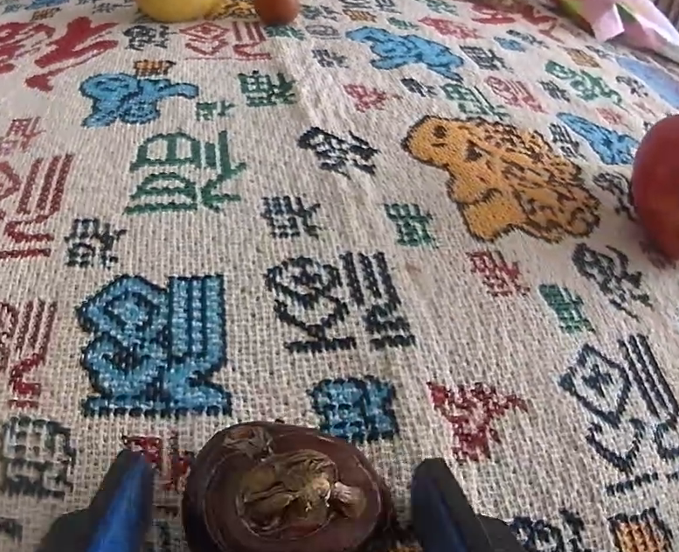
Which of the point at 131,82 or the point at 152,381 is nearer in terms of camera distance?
the point at 152,381

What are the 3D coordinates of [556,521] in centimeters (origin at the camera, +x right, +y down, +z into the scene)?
(5.9, 6.2, 12.3)

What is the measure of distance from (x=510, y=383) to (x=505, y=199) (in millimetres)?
92

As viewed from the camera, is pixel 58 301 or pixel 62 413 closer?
pixel 62 413

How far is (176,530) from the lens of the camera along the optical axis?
0.109m

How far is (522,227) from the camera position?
208 mm

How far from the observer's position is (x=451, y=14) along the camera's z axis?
40.4cm

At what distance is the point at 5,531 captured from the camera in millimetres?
99

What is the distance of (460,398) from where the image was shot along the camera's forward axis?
0.483 ft

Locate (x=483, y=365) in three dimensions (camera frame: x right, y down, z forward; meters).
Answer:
(0.044, 0.026, 0.156)

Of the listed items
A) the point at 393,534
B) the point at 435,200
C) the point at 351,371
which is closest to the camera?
the point at 393,534

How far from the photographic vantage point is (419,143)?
23.9cm

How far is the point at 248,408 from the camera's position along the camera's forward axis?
0.135m

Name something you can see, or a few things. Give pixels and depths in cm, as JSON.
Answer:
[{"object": "dark brown mangosteen", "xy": [287, 519], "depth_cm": 9.5}, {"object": "woven tablecloth", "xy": [199, 203], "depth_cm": 18.9}]

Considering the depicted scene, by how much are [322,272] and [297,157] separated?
0.065m

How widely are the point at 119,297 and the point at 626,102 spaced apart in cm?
36.1

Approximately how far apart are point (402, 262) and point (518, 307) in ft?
0.140

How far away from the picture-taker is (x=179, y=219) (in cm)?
18.1
